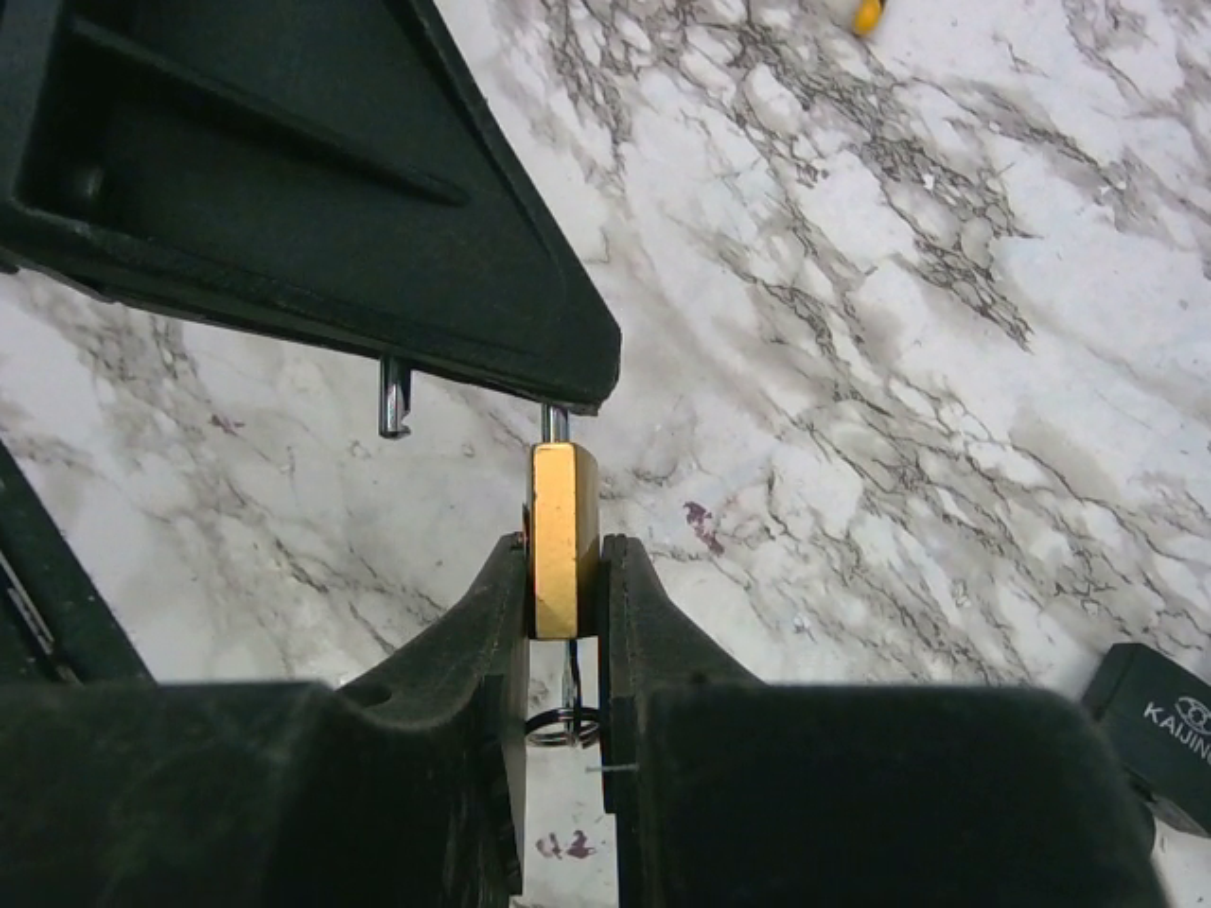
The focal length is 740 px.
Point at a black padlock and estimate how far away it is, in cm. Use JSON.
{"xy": [1145, 700], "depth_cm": 27.6}
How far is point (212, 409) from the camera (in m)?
0.310
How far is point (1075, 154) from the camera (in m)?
0.356
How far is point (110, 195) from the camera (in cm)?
8.9
